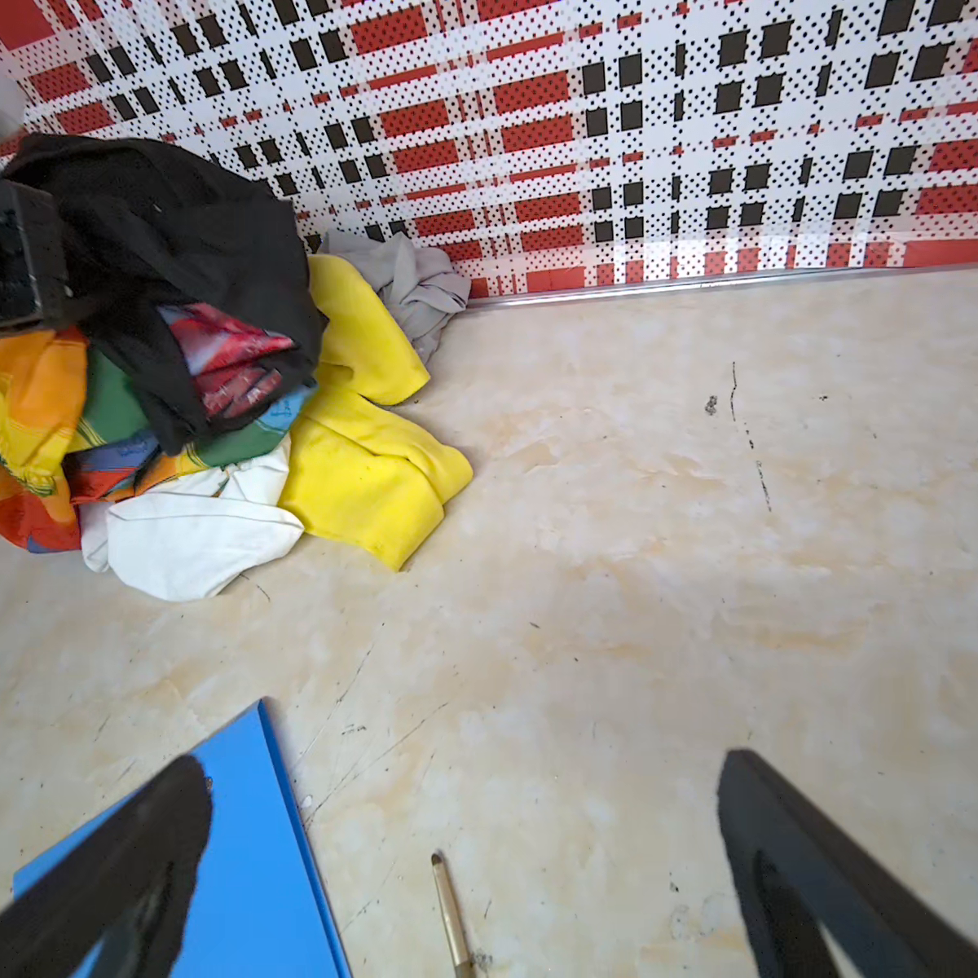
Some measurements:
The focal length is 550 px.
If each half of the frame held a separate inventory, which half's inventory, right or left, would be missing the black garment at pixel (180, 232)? right
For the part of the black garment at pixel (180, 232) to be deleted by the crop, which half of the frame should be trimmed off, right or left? left
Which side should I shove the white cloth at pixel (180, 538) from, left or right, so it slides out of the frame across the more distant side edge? left
